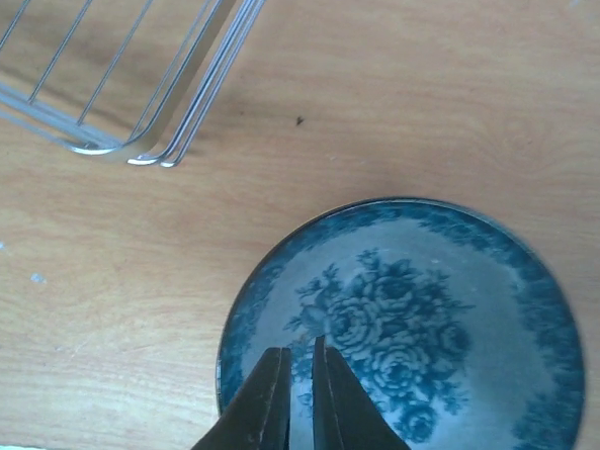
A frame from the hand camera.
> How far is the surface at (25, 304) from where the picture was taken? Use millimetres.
approx. 233 millimetres
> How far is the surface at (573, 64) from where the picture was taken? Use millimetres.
approx. 273 millimetres
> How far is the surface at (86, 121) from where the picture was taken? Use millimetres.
approx. 245 millimetres
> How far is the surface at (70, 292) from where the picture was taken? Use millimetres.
approx. 235 millimetres
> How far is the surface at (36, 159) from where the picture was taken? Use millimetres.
approx. 240 millimetres
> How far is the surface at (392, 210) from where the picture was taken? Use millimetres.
approx. 136 millimetres
